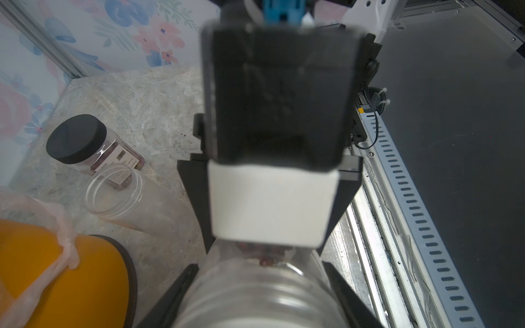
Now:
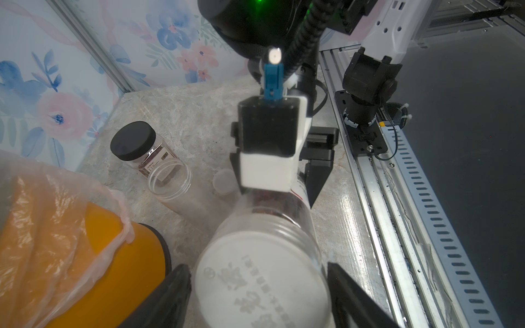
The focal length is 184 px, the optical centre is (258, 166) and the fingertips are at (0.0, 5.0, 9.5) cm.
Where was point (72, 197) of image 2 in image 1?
out of view
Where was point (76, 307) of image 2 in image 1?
out of view
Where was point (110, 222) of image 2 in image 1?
[45, 245]
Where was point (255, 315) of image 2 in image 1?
out of view
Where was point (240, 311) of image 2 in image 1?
out of view
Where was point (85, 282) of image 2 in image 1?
out of view
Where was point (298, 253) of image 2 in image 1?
out of view
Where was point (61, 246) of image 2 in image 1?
out of view
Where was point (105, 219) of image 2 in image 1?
[37, 241]
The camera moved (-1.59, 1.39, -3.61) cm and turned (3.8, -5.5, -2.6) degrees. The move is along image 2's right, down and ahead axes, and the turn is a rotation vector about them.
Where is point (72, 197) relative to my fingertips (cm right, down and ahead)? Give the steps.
Same point in image 1: out of view, so can't triangulate
Estimated depth ~ 20.0 cm
Right of the camera ~ -20.4 cm
Down from the camera ~ 3.1 cm
From the fingertips = (right, down, depth) - fingertips = (-20.4, 3.1, 20.0) - (0.0, 5.0, 9.5) = (-20.4, -1.9, 10.5) cm
Between the fingers? no
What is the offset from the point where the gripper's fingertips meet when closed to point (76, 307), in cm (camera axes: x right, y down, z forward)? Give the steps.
Same point in image 1: out of view, so can't triangulate
Estimated depth ~ 18.1 cm
Right of the camera ~ -18.0 cm
Down from the camera ~ 13.1 cm
From the fingertips = (right, down, depth) - fingertips = (-18.0, 13.1, 18.1) - (0.0, 5.0, 9.5) = (-18.0, 8.1, 8.6) cm
Between the fingers? no
